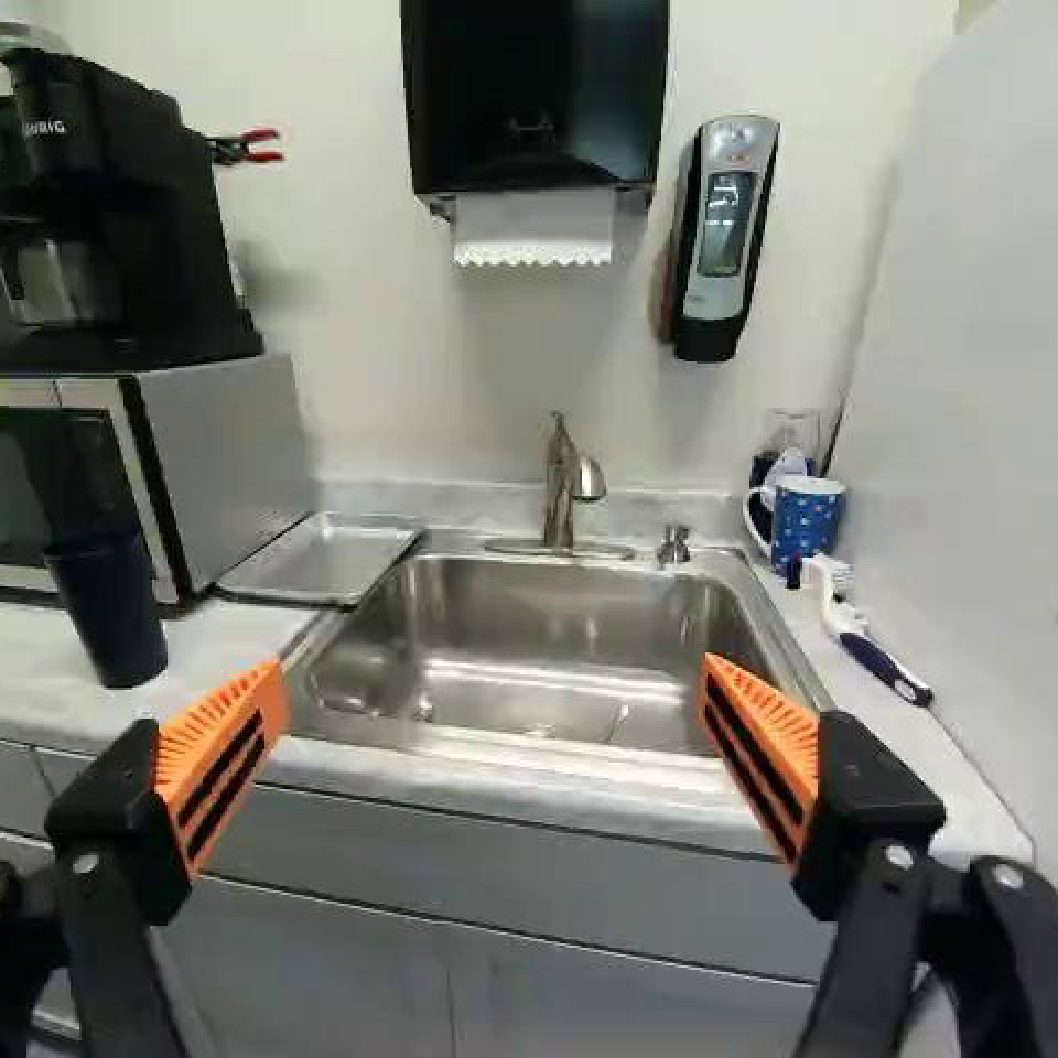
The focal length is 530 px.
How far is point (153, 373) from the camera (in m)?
0.626
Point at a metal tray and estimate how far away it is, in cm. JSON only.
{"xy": [325, 563], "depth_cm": 88.0}
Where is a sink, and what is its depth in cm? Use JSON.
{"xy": [556, 629], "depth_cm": 91.5}
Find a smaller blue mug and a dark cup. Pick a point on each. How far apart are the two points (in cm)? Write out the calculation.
Smaller blue mug: pixel (803, 523), depth ≈ 76.5 cm
Dark cup: pixel (106, 607), depth ≈ 54.7 cm
Difference in the image plane ≈ 86.4 cm
Depth difference = 76.5 - 54.7 = 21.8 cm
Total distance = √(difference in the image plane² + depth difference²) = √(86.4² + 21.8²) = 89.1 cm
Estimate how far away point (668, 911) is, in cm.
48.3
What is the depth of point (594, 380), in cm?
91.2
